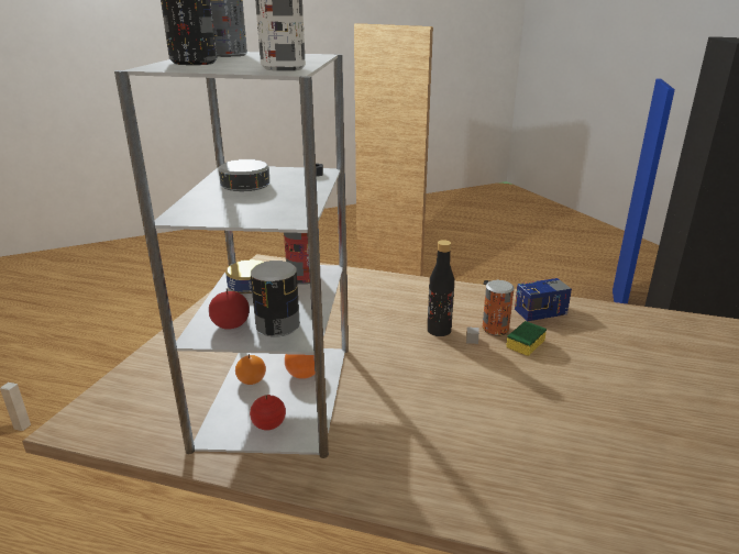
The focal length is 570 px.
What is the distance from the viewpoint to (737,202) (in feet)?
7.428

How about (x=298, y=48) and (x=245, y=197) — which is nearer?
(x=298, y=48)

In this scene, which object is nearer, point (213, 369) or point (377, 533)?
point (377, 533)

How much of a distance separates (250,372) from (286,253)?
25.1 cm

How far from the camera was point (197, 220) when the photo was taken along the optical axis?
860 millimetres

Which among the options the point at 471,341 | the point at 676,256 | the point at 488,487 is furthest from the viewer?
the point at 676,256

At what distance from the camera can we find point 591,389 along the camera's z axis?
3.825ft

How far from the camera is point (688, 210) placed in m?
2.413

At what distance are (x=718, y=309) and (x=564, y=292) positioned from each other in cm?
150.9

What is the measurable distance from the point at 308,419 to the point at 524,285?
2.178 ft

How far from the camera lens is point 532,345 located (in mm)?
1280

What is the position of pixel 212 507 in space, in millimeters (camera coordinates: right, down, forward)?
(-564, 833, 2106)

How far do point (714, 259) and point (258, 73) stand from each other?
2320 millimetres

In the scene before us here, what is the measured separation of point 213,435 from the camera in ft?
3.457

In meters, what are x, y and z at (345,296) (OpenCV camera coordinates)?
(-0.050, 0.042, 1.239)

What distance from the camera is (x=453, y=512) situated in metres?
0.890

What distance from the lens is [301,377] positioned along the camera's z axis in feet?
3.884
